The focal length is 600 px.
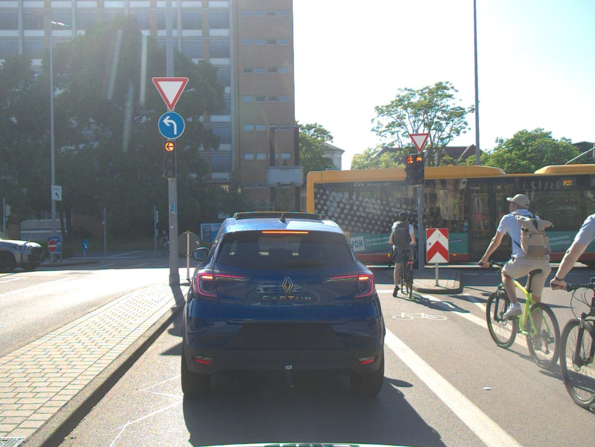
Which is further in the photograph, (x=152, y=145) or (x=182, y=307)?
(x=152, y=145)

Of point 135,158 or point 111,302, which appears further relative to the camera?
point 135,158

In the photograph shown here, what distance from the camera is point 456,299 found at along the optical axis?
39.7 feet

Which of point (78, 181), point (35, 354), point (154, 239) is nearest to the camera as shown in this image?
point (35, 354)

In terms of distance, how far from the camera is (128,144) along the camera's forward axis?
49.4 meters

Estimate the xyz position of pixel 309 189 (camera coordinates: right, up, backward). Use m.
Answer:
(0.40, 1.07, -19.82)

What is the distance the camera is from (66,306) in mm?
11386

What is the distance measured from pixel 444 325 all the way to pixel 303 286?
4929mm

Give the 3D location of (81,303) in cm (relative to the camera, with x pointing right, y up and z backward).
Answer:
(-418, -147, -1149)

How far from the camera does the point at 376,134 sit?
72.1 m

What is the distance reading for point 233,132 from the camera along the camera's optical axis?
7912 centimetres

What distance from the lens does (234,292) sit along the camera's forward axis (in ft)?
15.9

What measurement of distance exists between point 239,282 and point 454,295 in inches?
349

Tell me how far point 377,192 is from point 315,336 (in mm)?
17298

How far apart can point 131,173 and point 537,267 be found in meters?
48.8

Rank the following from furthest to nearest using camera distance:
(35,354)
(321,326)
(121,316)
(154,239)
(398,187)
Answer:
(154,239) → (398,187) → (121,316) → (35,354) → (321,326)

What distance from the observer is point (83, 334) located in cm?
756

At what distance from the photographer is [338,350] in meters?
4.79

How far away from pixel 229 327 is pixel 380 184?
1508cm

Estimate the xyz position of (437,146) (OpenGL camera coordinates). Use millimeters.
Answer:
(16157, 8431, -70036)

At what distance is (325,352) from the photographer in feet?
15.8

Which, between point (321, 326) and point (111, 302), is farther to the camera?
point (111, 302)

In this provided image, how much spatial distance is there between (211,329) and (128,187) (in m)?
47.8
